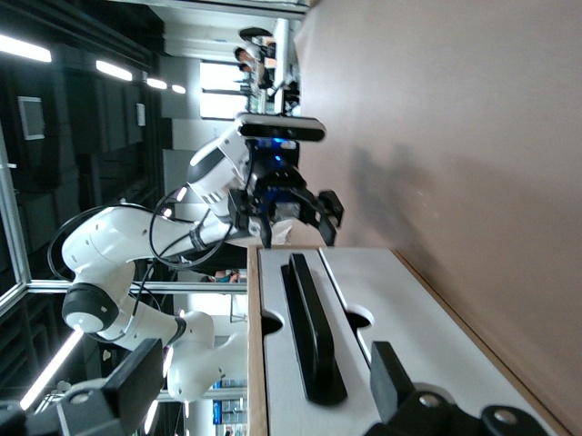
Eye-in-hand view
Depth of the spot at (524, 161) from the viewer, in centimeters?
26.5 cm.

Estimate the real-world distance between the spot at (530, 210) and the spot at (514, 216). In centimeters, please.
1.8 cm.

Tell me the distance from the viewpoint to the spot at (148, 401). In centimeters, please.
13.4 cm.

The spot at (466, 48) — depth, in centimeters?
34.0 cm.

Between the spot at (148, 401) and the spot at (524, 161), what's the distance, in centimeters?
28.9 cm.

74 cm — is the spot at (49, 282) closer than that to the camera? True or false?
False.

